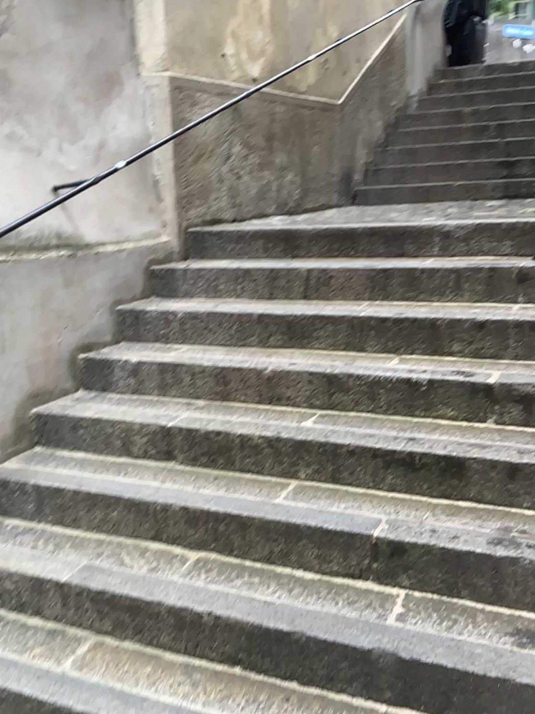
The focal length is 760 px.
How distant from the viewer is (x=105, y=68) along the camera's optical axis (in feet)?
11.8

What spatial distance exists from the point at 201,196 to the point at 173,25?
2.89ft

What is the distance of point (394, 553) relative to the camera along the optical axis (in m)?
2.22

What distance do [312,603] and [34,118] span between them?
2291mm

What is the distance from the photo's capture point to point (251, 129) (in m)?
4.59

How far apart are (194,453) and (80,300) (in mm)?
986

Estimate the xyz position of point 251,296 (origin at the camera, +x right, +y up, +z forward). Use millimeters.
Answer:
(-73, 279, 3531)

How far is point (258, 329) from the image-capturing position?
131 inches

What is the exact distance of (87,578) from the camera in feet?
7.66

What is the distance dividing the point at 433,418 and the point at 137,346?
1.30m

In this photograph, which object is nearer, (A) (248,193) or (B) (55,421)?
(B) (55,421)

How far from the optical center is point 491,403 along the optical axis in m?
2.66

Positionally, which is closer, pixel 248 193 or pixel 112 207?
pixel 112 207

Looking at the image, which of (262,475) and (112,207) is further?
(112,207)

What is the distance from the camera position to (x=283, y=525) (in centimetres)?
234

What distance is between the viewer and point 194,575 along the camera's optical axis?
2327mm

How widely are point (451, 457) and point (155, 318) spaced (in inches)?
63.5

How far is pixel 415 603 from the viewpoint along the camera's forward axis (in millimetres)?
2128

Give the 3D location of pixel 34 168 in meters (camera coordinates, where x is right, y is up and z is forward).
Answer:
(-0.98, 0.79, 3.18)

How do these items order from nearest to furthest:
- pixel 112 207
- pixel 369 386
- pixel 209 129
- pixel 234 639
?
pixel 234 639
pixel 369 386
pixel 112 207
pixel 209 129

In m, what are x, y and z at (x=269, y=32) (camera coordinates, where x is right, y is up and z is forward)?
(0.01, 2.07, 4.87)

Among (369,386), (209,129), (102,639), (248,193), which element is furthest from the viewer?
(248,193)

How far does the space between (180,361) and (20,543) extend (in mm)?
959
